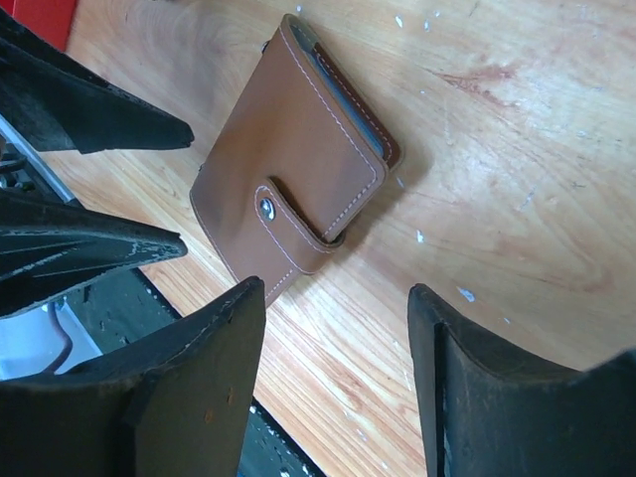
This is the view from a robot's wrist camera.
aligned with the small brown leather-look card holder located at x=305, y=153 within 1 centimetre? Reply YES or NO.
NO.
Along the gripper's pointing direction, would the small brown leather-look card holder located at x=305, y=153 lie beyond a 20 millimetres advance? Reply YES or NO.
YES.
